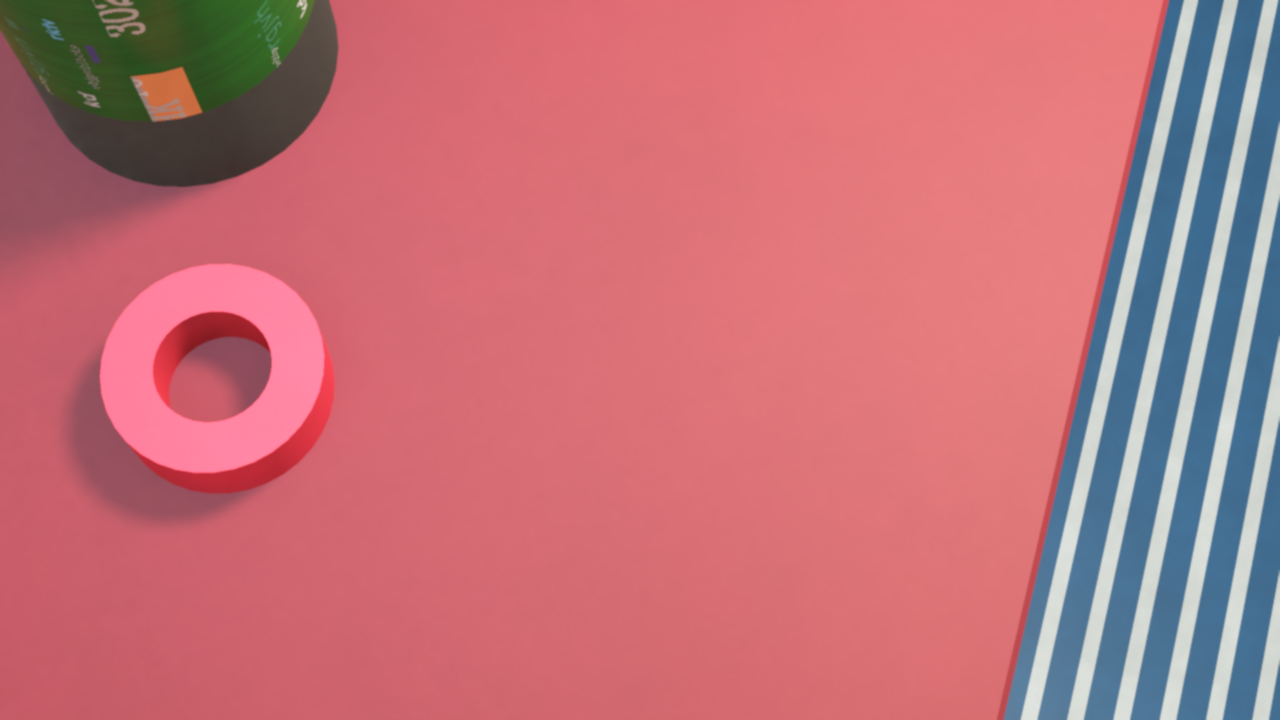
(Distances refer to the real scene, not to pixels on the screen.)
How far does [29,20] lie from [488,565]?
0.598ft

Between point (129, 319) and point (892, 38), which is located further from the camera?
point (892, 38)

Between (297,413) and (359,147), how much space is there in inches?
3.61

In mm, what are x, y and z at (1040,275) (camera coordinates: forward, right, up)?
(538, 114, 24)

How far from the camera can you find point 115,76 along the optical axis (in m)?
0.487

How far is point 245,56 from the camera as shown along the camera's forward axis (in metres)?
0.499

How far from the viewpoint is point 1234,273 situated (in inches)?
61.97

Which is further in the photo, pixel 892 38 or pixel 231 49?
pixel 892 38

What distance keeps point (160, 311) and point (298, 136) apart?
0.072 metres

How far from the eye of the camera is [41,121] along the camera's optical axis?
55.4 cm

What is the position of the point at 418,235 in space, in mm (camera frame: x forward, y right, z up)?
(542, -64, 36)

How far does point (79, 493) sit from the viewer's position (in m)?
0.514

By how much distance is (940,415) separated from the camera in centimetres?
52.3

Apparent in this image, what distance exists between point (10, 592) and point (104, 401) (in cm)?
5.7

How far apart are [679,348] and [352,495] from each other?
9.9cm

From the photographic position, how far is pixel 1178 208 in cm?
159.5

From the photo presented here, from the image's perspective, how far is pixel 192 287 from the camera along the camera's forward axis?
51.5cm

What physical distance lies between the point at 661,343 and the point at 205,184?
0.463 feet

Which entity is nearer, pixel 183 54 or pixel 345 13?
pixel 183 54

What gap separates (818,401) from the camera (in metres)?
0.524

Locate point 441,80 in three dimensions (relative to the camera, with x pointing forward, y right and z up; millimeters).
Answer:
(560, -59, 83)
